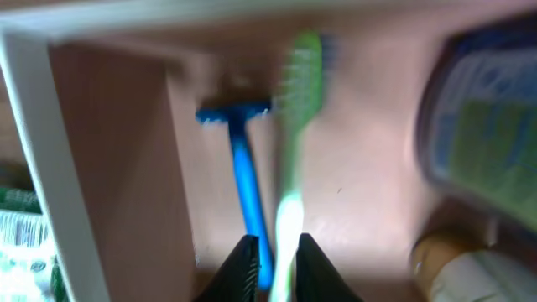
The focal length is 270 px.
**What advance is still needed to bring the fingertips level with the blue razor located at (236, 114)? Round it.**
3in

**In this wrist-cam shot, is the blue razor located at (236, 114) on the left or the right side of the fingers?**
left

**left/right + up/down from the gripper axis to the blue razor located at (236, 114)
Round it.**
1in to the left, 1in up

